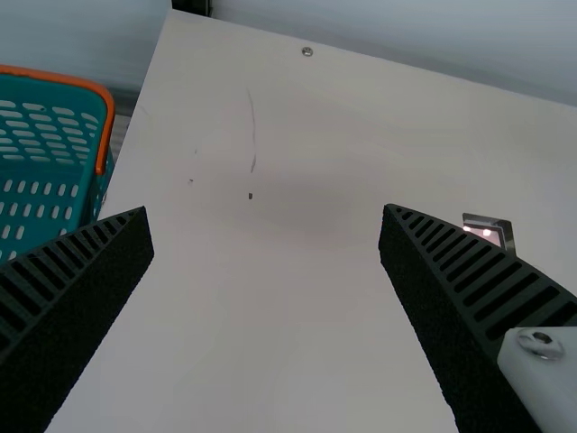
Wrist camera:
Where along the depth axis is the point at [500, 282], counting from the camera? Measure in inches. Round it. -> ~3in
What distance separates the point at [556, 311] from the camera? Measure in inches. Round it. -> ~3in
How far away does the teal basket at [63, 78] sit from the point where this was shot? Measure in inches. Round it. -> ~16in
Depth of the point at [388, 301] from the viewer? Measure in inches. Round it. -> ~13in
